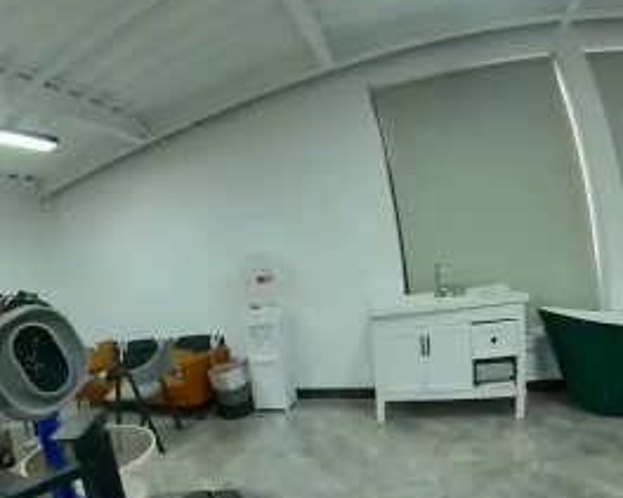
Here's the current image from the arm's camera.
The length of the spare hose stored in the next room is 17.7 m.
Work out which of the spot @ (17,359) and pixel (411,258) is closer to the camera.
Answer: The spot @ (17,359)
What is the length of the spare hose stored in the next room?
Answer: The spare hose is 17.7 m long.
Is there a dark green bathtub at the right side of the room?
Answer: Yes, there is.
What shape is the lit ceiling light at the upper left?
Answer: A long, thin rectangle
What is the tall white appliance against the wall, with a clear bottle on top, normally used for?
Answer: Dispensing drinking water
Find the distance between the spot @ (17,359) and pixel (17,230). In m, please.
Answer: 4.52m
